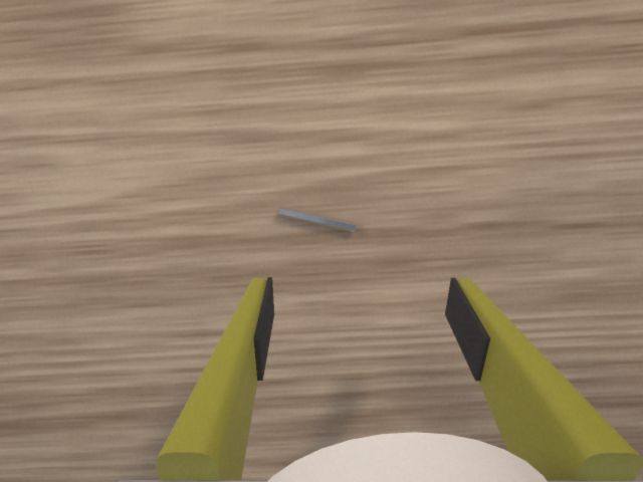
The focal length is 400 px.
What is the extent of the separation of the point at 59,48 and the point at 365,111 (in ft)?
0.49

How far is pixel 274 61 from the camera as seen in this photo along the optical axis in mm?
190

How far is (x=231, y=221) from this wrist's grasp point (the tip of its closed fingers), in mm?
83

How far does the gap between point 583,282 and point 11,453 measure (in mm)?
320

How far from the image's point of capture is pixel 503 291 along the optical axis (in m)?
0.20

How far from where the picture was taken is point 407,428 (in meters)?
0.21

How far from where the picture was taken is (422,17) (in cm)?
18.5

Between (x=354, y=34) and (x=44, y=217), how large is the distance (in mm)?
179

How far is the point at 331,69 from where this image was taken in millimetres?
190

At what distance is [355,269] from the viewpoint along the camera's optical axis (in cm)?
20.2

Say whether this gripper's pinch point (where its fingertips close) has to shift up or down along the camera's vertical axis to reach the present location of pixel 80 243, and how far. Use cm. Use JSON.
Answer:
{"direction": "up", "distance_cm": 2.0}

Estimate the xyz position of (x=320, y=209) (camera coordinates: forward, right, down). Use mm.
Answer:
(199, 0, -16)

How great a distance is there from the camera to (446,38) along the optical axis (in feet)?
0.61

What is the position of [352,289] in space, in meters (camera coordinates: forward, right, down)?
(0.204, 0.016, 0.025)

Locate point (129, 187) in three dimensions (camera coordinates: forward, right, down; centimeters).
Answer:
(20.1, -9.7, -2.7)

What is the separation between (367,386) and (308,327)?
0.04m

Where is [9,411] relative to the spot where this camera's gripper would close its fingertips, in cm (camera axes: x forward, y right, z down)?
(6.8, -18.7, 7.3)

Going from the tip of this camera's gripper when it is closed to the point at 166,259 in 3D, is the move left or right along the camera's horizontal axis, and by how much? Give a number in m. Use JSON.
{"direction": "left", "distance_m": 0.095}

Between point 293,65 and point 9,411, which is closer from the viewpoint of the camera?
point 293,65

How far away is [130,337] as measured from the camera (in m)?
0.21

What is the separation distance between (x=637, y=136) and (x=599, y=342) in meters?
0.10

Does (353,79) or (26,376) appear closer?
(353,79)

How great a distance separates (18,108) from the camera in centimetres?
19.8

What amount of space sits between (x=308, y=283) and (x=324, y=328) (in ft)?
0.08
